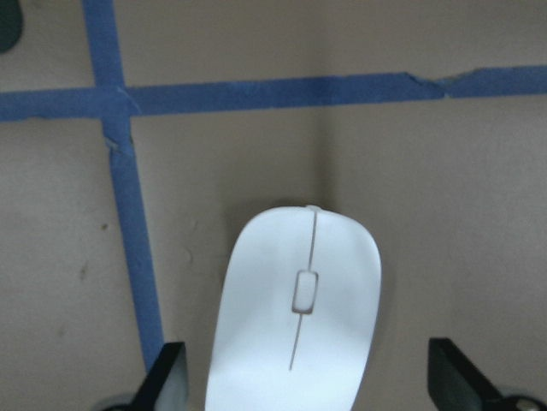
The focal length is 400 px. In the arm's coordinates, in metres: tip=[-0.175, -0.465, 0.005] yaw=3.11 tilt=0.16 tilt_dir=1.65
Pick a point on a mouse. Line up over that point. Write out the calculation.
Mouse: pixel (295, 317)
Going straight down, the gripper lands at: (305, 351)
Gap right in the picture ≈ -0.005 m
Gap up in the picture ≈ 0.022 m
Picture right, in the arm's axes = (cos(yaw), sin(yaw)) = (cos(3.11), sin(3.11)) = (-1.000, 0.032)
Picture up, in the arm's axes = (-sin(yaw), cos(yaw)) = (-0.032, -1.000)
Move = gap right × picture right + gap up × picture up = -0.005 × (-1.000, 0.032) + 0.022 × (-0.032, -1.000) = (0.004, -0.022) m
Target = tip + move = (-0.175, -0.465) + (0.004, -0.022) = (-0.171, -0.487) m
Distance to move = √(0.004² + (-0.022)²) = 0.022 m
Already lined up (within 0.02 m)? 0.022 ≥ 0.02, so no
